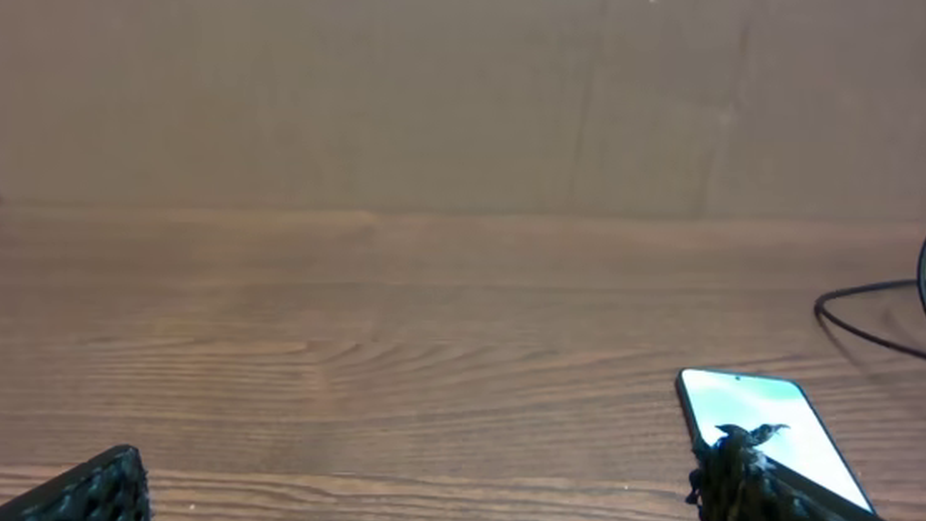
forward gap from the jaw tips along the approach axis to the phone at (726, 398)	20.6 centimeters
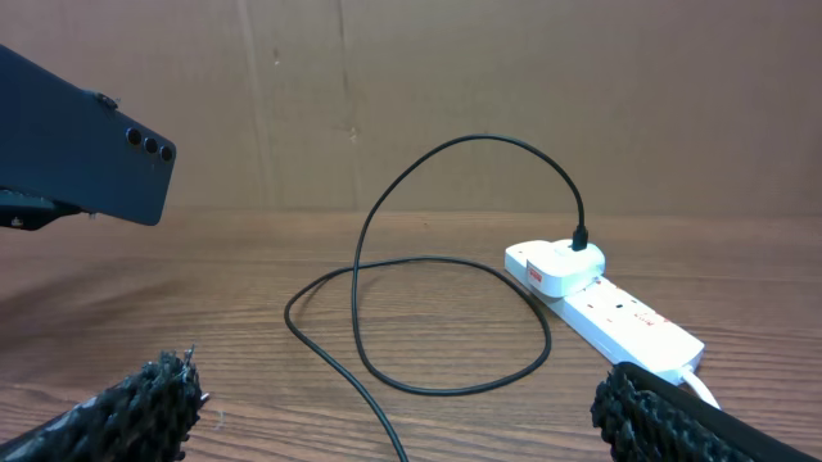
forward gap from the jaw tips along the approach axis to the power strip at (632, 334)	19.7 centimeters
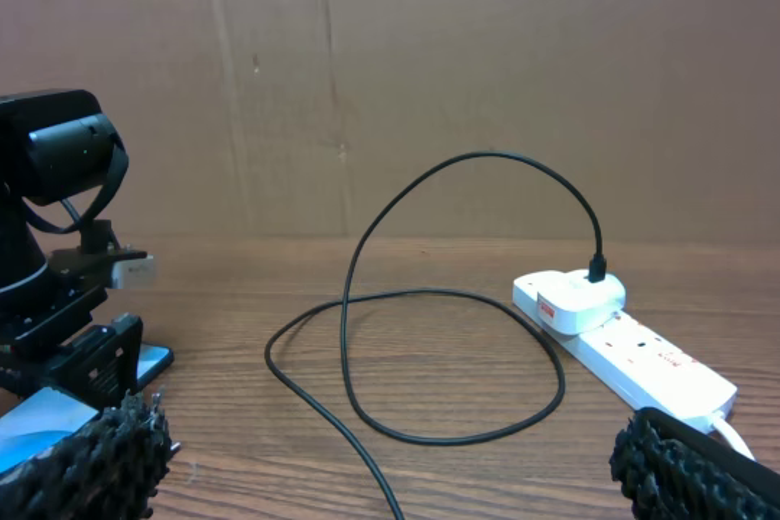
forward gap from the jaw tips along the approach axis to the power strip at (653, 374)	19.8 centimeters
